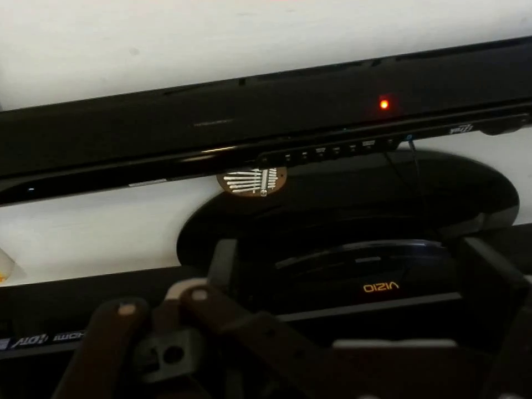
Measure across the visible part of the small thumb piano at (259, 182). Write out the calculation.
True size: about 6.3 cm
Edges: (220, 185), (285, 181)
Apparent size = sqrt((285 - 220)^2 + (185 - 181)^2) = 65 px
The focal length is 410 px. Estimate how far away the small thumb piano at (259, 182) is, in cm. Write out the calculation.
Distance from the camera = focal length * true size / apparent size = 410 * 6.3 / 65 = 39.7 cm
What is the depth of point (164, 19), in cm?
34.0
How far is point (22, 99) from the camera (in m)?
0.370
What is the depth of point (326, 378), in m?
0.074
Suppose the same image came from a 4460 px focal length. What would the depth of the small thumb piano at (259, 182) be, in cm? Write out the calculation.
Distance from the camera = focal length * true size / apparent size = 4460 * 6.3 / 65 = 432.3 cm
